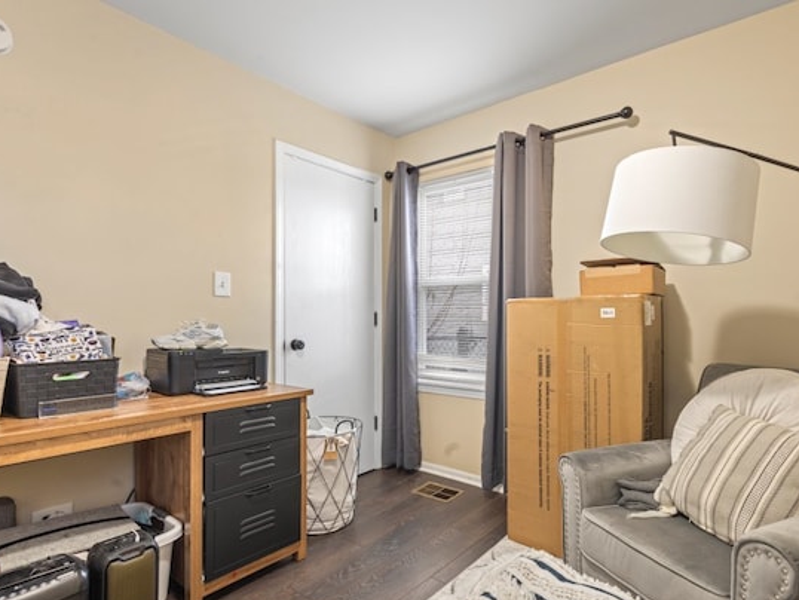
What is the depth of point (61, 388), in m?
1.48
